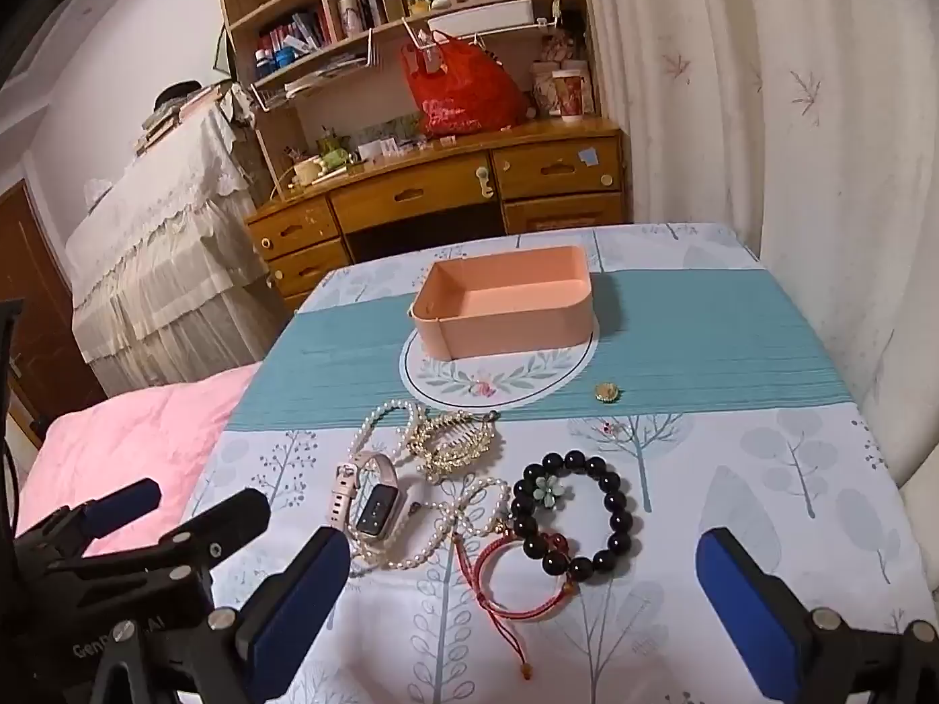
Operator: Hey, the place where the jewelry at (542, 546) is: how would the pink tray at (464, 318) have to move to get there, in the camera's left/right, up/down and forward/back?
A) right by 6.5 centimeters / down by 16.4 centimeters / back by 12.8 centimeters
B) left by 6.5 centimeters / up by 16.4 centimeters / back by 12.8 centimeters
C) left by 6.5 centimeters / down by 16.4 centimeters / back by 12.8 centimeters
D) right by 6.5 centimeters / up by 16.4 centimeters / back by 12.8 centimeters
Robot: A
Operator: To get the red bag at (472, 93) over to the pink tray at (464, 318), would it have to move closer to the camera or farther from the camera?
A) closer
B) farther
Robot: A
Operator: Is the jewelry too broad to fit between fingers with a 3 centimeters opening?
A) Yes
B) No
Robot: A
Operator: In the camera image, is the pink tray at (464, 318) up or down from the red bag at (472, 93)?
A) up
B) down
Robot: B
